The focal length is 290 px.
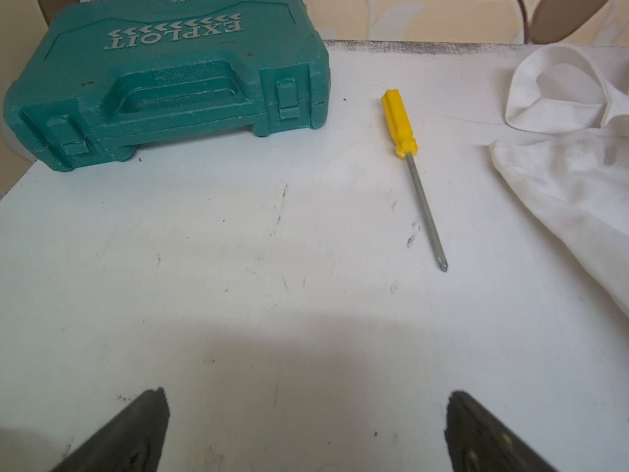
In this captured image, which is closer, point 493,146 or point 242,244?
point 242,244

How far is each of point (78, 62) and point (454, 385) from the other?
336 millimetres

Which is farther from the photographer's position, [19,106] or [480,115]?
[480,115]

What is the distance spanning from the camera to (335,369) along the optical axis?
0.149 m

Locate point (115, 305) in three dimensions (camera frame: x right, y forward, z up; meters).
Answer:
(-0.121, 0.170, -0.039)

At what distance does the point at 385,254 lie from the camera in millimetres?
187

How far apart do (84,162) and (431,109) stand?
1.006ft

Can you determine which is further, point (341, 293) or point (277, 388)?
point (341, 293)

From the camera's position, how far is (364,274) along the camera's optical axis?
179mm

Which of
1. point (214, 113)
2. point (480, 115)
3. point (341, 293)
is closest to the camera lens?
point (341, 293)

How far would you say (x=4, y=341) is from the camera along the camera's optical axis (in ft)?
0.520

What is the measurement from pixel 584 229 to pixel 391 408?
147 millimetres

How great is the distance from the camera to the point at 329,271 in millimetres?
180

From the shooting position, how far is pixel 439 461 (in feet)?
0.417

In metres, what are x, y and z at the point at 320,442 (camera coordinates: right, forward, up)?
(0.003, 0.131, -0.089)

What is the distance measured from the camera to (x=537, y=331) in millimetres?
158

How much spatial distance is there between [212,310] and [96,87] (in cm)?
17.8

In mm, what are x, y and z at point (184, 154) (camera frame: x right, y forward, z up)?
(-112, 245, 65)

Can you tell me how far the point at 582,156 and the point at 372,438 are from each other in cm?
22.6

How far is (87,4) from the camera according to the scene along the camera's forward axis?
0.943ft

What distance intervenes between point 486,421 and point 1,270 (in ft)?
0.911

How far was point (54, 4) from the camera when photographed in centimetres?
30.5

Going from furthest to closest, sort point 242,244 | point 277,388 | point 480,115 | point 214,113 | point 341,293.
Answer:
1. point 480,115
2. point 214,113
3. point 242,244
4. point 341,293
5. point 277,388
